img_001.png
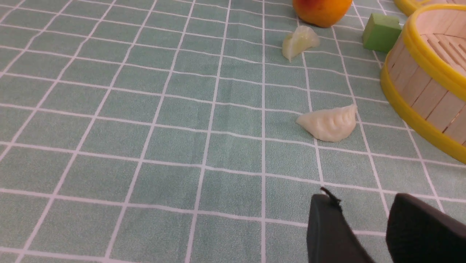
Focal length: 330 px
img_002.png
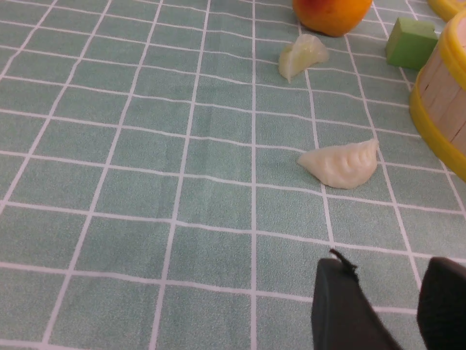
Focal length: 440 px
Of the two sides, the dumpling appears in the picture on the right.
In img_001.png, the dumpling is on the right.
